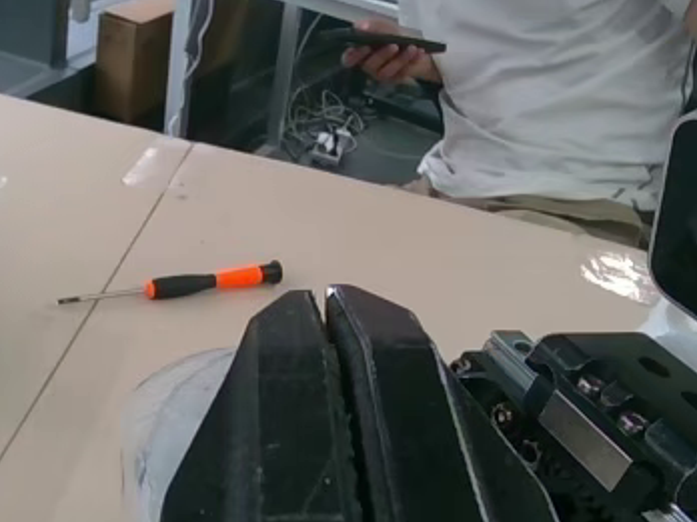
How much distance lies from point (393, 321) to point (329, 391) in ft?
0.048

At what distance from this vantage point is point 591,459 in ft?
0.425

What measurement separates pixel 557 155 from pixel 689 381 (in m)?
0.929

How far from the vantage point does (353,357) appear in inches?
3.07

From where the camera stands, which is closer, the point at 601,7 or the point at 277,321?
the point at 277,321

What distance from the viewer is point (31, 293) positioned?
16.12 inches

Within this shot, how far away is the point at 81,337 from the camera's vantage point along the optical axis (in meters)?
0.393

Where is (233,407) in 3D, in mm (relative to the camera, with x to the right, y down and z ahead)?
(-10, 13, 70)

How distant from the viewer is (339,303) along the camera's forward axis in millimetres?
89

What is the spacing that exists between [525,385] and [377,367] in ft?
0.234

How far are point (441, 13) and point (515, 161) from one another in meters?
0.226

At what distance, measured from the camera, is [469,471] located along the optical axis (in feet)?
0.216

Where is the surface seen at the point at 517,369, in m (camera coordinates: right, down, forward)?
(0.029, 0.019, 0.141)

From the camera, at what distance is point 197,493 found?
0.064m

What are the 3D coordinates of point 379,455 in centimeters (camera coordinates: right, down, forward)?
(0.3, 1.6, 6.6)

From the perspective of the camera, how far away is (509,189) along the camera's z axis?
41.03 inches

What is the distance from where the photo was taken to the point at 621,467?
125 millimetres
